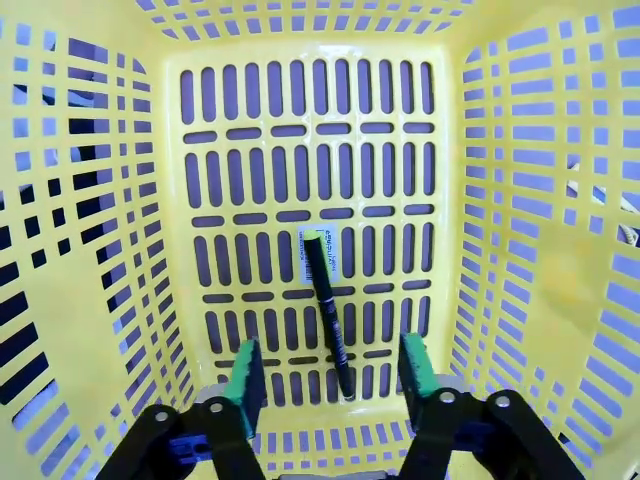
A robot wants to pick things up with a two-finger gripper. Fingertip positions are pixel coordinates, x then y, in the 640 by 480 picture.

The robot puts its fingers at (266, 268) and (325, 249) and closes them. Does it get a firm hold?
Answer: No

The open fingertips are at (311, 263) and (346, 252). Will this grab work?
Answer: No

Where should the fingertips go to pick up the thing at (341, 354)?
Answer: [[300, 320], [356, 301]]

